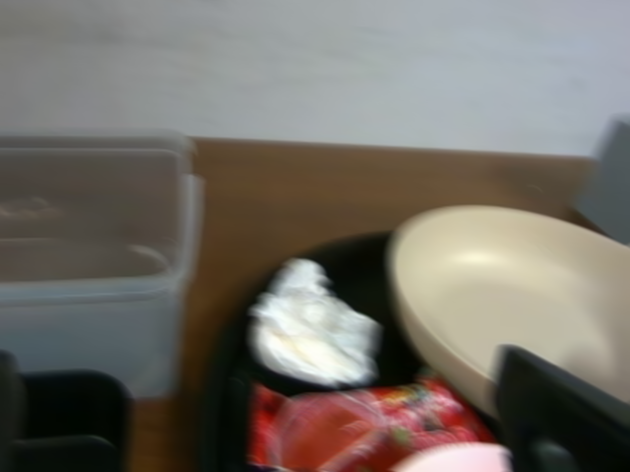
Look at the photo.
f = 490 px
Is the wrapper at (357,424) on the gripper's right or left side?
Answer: right
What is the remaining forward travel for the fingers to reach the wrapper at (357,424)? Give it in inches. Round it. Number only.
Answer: 4
